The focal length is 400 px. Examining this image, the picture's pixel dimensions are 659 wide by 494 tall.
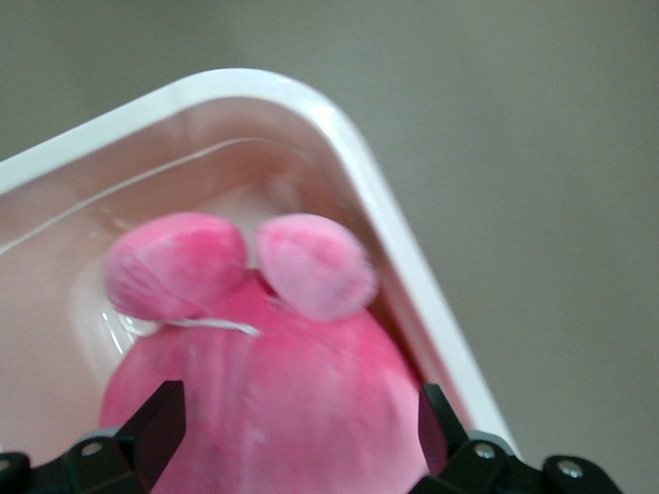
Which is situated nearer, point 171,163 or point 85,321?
point 171,163

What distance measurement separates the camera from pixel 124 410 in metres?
0.17

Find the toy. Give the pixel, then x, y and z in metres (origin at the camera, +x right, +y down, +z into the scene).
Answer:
[279, 381], at (-0.023, 0.059, 0.177)

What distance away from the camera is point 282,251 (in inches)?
7.23

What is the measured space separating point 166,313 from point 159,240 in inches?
1.31

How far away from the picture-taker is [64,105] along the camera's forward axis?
0.944ft

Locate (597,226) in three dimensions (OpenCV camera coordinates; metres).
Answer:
(0.214, -0.018, 0.319)

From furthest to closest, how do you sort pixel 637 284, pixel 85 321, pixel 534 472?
pixel 637 284
pixel 85 321
pixel 534 472

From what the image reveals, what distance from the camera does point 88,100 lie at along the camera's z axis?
289 millimetres

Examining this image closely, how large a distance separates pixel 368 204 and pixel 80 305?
8.56 inches

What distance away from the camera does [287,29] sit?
30.1cm

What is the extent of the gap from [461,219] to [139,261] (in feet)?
0.76

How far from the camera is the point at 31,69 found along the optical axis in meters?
0.29

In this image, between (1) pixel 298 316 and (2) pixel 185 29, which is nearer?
(1) pixel 298 316

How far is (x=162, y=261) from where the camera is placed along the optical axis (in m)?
0.17

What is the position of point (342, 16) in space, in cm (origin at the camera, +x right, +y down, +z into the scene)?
(0.8, -17.8, 30.4)

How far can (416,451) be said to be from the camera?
0.589ft

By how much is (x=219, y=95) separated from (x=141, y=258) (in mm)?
81
